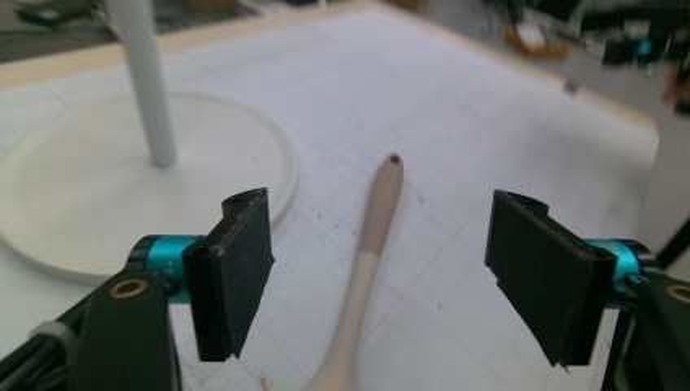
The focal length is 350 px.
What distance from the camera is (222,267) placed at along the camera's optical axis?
0.070 metres

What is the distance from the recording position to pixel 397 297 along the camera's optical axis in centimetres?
23.5

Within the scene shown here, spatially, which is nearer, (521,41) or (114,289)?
(114,289)

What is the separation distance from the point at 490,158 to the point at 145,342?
1.213 feet

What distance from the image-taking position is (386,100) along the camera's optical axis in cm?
41.9

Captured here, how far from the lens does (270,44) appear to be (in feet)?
1.558

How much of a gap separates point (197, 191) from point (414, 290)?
0.170m

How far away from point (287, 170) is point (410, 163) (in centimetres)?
12.1

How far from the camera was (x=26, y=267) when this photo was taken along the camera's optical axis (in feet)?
0.682

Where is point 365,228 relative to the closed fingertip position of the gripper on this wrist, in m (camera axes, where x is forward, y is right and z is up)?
(0.145, 0.005, -0.017)

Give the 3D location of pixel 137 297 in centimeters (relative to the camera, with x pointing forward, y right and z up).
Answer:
(6.2, -3.7, -1.8)

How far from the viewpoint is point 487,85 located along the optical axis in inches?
19.70

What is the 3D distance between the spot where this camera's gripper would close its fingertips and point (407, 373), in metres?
0.131

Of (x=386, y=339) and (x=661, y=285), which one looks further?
(x=386, y=339)

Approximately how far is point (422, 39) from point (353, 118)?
0.959 ft

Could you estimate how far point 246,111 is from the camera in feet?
1.109

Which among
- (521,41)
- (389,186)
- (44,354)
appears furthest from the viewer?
(521,41)

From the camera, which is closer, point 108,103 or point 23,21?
point 108,103

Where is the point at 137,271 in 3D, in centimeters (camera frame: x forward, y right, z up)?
(7.4, -4.4, -1.6)

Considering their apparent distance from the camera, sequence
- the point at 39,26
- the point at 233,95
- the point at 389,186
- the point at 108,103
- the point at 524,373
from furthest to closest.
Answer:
1. the point at 39,26
2. the point at 233,95
3. the point at 108,103
4. the point at 389,186
5. the point at 524,373

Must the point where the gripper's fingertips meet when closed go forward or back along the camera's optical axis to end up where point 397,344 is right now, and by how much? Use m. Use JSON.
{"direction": "forward", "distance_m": 0.098}

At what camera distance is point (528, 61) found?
240.5 cm

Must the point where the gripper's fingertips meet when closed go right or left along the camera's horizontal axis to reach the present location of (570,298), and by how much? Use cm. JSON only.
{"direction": "right", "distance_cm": 3.6}

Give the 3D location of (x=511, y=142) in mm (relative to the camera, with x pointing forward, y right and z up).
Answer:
(398, 188, 60)

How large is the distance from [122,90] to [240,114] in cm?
12.7

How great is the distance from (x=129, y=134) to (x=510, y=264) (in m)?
0.303

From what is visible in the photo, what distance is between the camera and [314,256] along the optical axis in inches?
9.72
